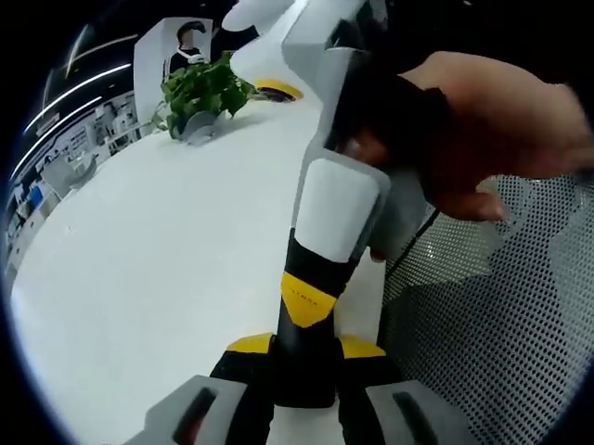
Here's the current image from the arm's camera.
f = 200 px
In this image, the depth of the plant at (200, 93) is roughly 39.7 centimetres.
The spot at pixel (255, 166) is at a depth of 31.4 centimetres.
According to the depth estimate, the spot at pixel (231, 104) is 48.6 centimetres from the camera.
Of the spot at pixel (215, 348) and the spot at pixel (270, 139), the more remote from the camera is the spot at pixel (270, 139).
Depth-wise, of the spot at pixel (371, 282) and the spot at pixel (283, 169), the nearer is the spot at pixel (371, 282).
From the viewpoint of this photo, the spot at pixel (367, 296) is 15.1 centimetres away.
